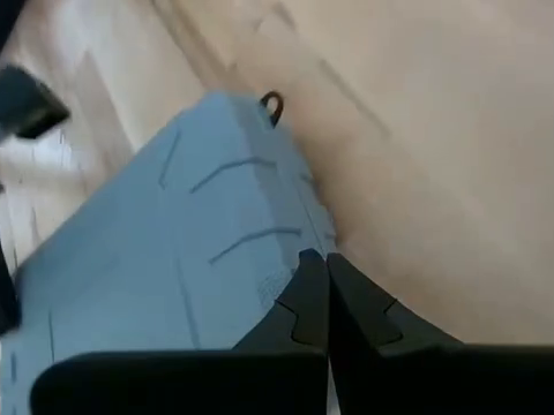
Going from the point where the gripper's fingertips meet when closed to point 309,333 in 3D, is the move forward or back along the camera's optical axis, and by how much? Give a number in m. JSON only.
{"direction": "back", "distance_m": 0.046}

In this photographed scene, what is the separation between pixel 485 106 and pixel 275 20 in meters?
0.12

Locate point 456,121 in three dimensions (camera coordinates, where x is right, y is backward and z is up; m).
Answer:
(0.064, -0.130, 0.030)

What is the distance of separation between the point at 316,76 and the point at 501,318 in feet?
0.40

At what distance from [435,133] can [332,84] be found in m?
0.05

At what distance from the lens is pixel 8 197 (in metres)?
0.38

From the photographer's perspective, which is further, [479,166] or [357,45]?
[357,45]

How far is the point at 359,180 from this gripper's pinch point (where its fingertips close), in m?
0.05

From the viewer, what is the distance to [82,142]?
0.30 metres

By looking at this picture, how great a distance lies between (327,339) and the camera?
6.2 centimetres

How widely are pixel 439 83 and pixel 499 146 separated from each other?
33 mm

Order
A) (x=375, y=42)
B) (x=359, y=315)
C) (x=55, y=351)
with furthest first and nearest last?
(x=55, y=351) → (x=375, y=42) → (x=359, y=315)

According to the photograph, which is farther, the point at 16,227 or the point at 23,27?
the point at 23,27

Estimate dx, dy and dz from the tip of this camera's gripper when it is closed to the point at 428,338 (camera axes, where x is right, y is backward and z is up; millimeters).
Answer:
(10, 48, -3)

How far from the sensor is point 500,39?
0.12 meters

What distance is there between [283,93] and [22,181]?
0.31 metres

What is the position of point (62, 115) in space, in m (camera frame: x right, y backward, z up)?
(-0.125, -0.224, 0.054)

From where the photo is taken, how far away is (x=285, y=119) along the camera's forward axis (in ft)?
0.59

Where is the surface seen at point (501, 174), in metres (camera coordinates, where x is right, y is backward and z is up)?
(0.073, -0.119, 0.011)

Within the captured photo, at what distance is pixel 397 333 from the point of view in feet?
0.20

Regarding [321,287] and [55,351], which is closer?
[321,287]

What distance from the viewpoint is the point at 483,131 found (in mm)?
124

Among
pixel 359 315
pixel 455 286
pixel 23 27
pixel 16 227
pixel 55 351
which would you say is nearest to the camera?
pixel 359 315

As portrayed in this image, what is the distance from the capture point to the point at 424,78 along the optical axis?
0.459 feet

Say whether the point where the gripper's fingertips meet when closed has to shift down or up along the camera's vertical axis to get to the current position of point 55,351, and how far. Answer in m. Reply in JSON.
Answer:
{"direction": "down", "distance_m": 0.053}

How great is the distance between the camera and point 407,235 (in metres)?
0.14
